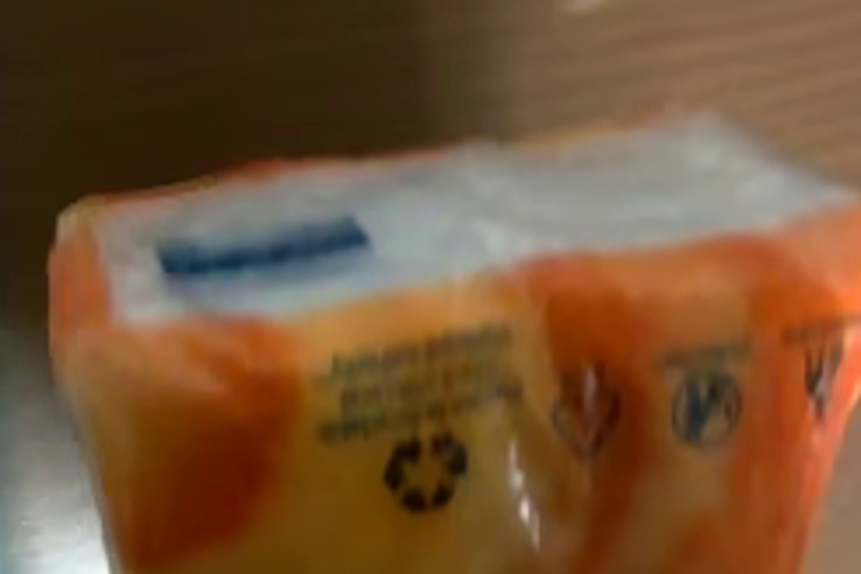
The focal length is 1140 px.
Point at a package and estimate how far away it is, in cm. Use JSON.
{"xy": [467, 372], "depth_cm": 6.0}
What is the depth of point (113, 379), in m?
0.058
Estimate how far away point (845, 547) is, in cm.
17.1
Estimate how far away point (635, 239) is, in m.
0.066
